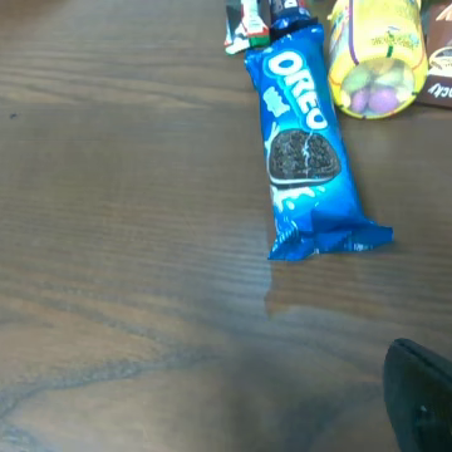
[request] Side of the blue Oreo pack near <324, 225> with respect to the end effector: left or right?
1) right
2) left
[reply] 1
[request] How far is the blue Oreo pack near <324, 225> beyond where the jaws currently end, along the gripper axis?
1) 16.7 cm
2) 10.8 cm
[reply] 2
